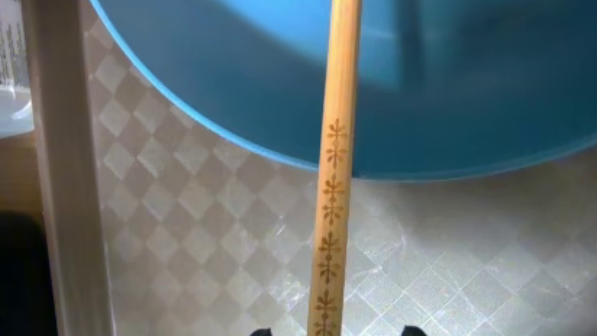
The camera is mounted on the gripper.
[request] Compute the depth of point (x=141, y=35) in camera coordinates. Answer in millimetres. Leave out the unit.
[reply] 139
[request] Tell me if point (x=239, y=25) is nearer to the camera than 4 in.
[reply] nope
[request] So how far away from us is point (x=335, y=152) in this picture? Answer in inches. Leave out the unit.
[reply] 4.2
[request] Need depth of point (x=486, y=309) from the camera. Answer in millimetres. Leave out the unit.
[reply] 148
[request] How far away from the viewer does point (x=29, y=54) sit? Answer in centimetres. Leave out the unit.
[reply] 19.2
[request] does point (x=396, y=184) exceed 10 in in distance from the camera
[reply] nope
